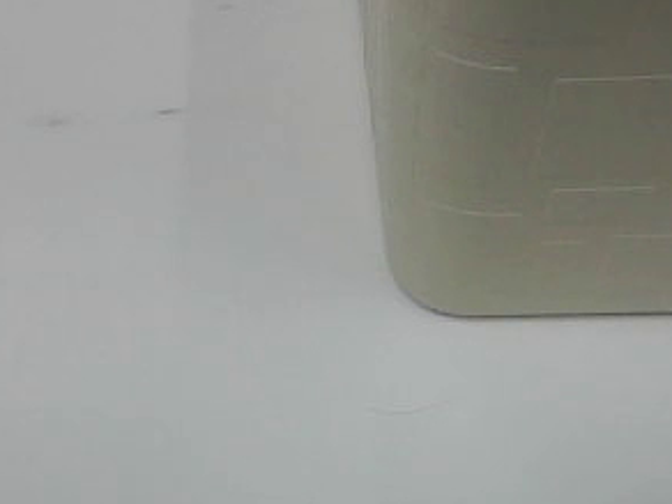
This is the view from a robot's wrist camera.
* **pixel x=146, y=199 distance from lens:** 51cm.
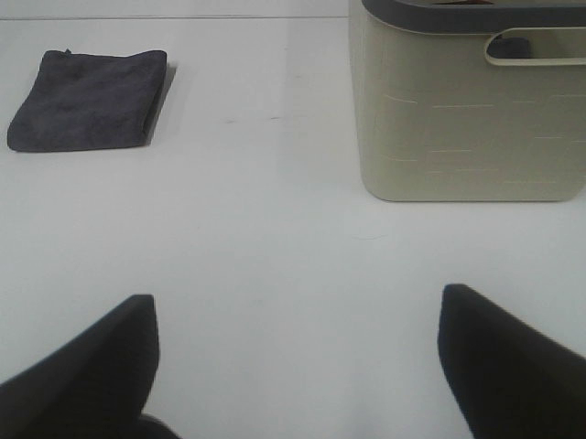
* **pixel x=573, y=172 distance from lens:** 41cm.
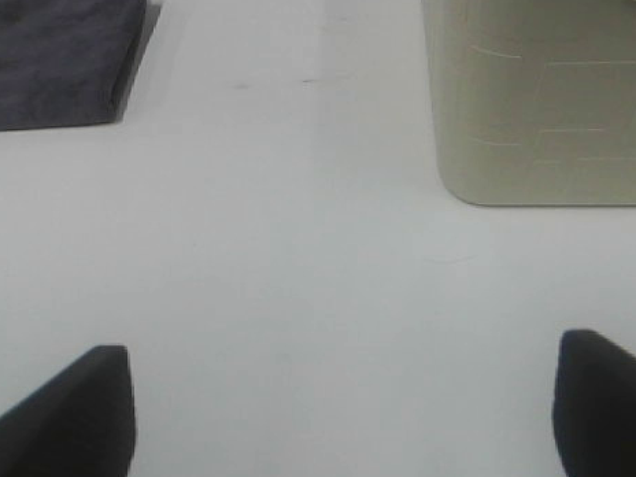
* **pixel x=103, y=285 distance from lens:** 43cm.
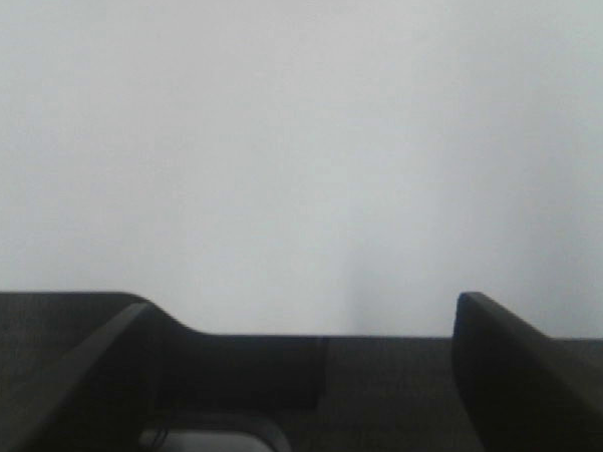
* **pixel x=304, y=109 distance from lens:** 33cm.
